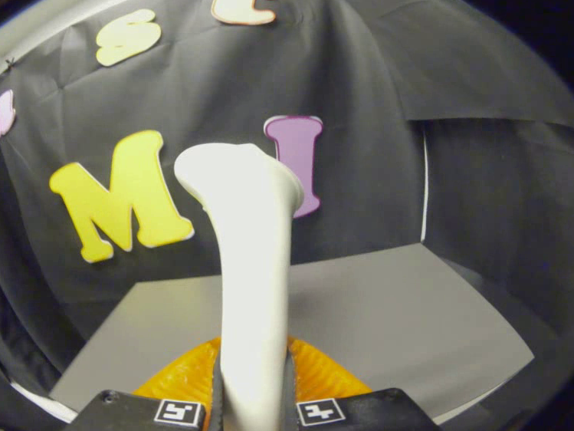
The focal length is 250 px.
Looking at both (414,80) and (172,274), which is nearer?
(414,80)

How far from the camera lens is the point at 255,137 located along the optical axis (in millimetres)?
509

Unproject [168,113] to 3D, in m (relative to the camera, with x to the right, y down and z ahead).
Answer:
(-0.245, -0.262, 0.448)

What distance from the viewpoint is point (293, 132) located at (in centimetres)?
52.4

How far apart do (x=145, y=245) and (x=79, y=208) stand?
0.21 meters

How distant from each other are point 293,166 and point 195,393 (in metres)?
0.53

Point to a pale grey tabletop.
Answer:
(410, 320)

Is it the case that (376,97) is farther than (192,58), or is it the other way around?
(376,97)

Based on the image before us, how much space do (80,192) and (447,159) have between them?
0.86 meters

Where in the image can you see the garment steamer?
(249, 281)

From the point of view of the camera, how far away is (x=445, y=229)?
53.6 cm

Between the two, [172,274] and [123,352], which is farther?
[172,274]

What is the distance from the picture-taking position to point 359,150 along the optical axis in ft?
1.83

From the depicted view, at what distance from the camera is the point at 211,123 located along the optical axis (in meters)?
0.48

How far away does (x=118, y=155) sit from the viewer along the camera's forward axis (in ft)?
1.45

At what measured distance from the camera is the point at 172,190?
50.0 cm

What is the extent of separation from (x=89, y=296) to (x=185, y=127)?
0.59m

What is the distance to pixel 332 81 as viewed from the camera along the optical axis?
495 mm

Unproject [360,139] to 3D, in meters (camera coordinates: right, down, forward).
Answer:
(0.179, -0.211, 0.548)
